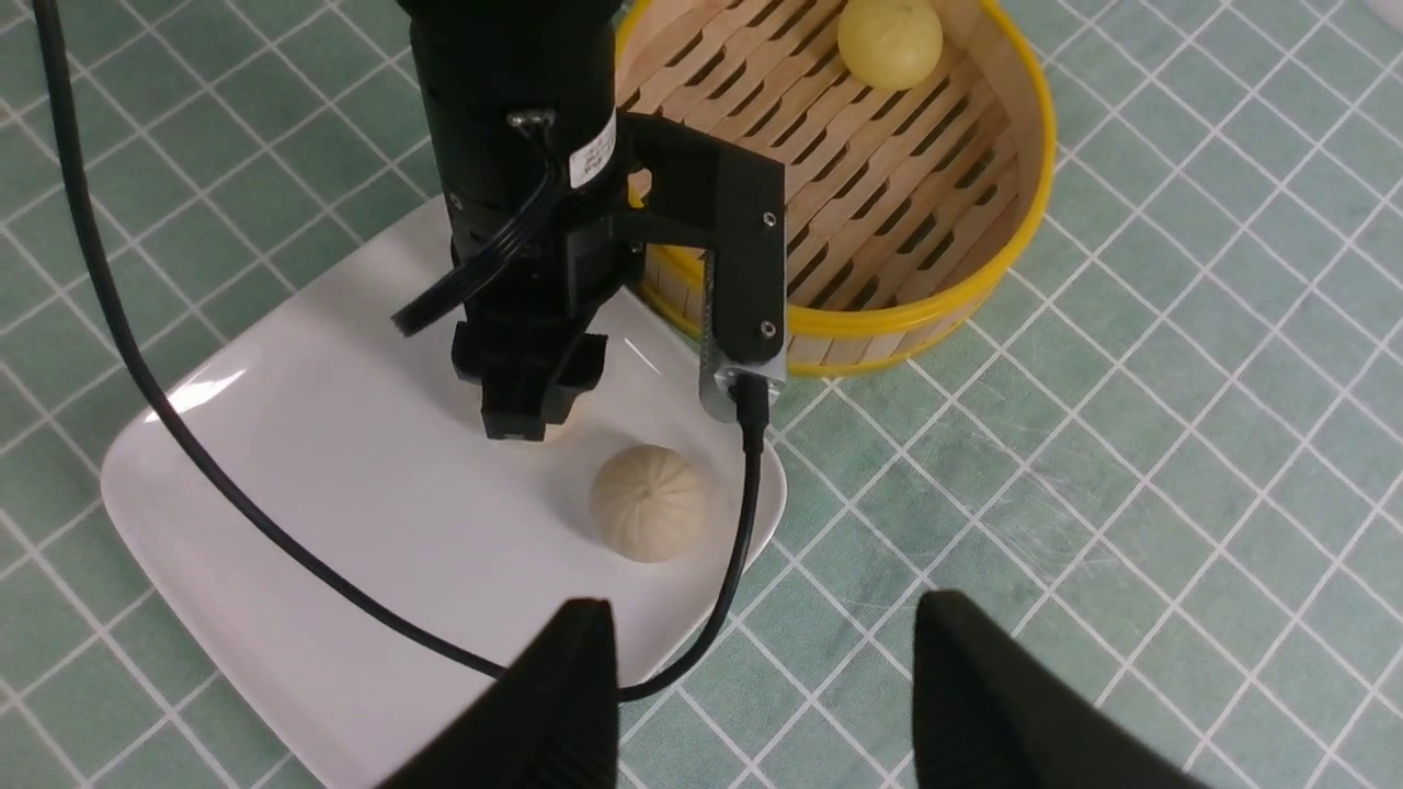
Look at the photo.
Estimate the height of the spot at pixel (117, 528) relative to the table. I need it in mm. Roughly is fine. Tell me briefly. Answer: It's 22 millimeters up.
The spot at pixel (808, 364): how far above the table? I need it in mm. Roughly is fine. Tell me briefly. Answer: It's 17 millimeters up.
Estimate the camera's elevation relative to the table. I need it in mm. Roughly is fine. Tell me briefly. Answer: It's 468 millimeters up.
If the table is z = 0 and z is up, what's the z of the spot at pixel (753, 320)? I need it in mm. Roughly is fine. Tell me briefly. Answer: It's 174 millimeters up.
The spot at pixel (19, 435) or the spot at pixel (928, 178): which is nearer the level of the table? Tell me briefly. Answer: It's the spot at pixel (19, 435).
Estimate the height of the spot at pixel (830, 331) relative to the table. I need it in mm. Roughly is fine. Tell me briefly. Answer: It's 58 millimeters up.
